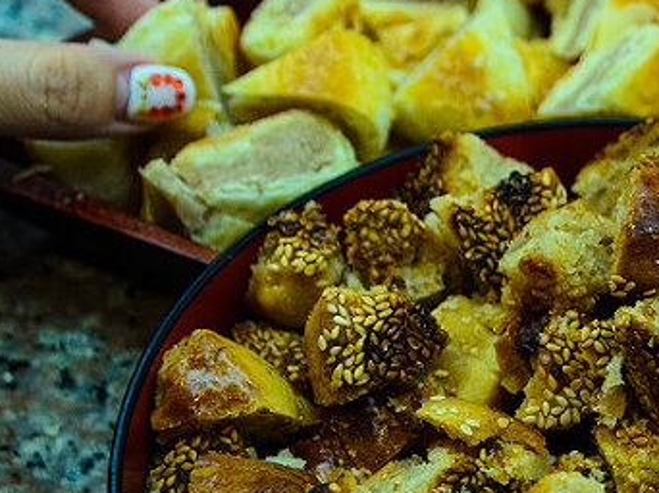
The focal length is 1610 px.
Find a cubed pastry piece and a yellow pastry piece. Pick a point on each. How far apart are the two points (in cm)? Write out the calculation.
Cubed pastry piece: pixel (245, 174), depth ≈ 41.4 cm
Yellow pastry piece: pixel (324, 87), depth ≈ 42.2 cm
Difference across the image ≈ 3.0 cm
Depth difference = 42.2 - 41.4 = 0.8 cm
Total distance = √(difference across the image² + depth difference²) = √(3.0² + 0.8²) = 3.1 cm
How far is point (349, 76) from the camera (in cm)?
42.6
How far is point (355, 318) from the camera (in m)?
0.355
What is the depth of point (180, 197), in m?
0.409
